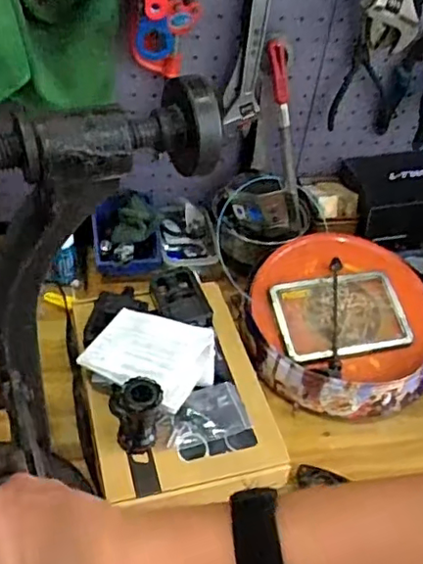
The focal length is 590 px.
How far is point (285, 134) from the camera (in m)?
0.876
